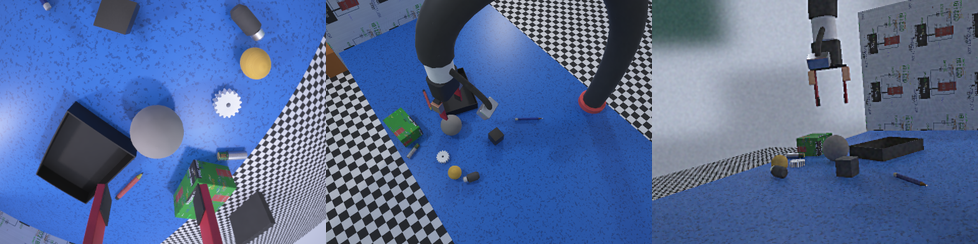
Prompt: Distance of the gear near (223, 100) from the lens?
Response: 233 millimeters

Prompt: Work out which of the cube near (117, 14) and the battery near (232, 155) is closer to the camera.
Response: The cube

Prompt: the box near (203, 175) further than 100 millimeters from cam
(Y/N)
Response: Y

Prompt: Note to self: check how much farther the tray near (84, 154) is from the camera than the ball near (156, 131).
Response: 88 millimeters

Prompt: what depth is the plug near (247, 21) at
Response: 172 millimeters

Prompt: So how far away from us is the point at (146, 194) in this picture?
Response: 339 millimeters

